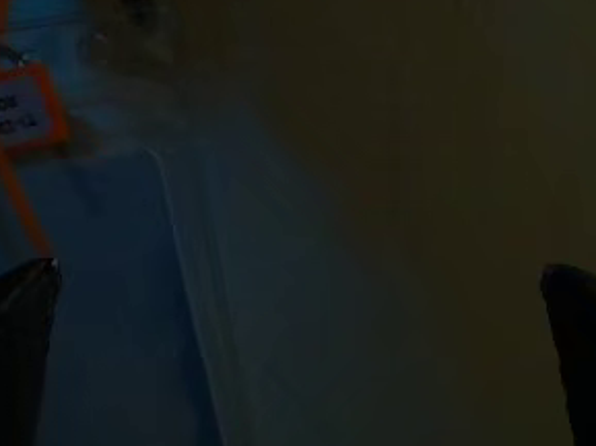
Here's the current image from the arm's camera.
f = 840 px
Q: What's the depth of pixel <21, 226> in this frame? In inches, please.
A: 6.0 in or so.
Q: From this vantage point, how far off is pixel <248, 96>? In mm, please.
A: It's 197 mm away.
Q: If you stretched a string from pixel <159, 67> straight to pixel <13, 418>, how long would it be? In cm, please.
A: About 10.8 cm apart.
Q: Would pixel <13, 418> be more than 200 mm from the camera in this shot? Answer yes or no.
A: No.
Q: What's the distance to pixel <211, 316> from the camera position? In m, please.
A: Looks like 0.200 m.
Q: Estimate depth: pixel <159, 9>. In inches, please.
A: Close to 7.0 in.
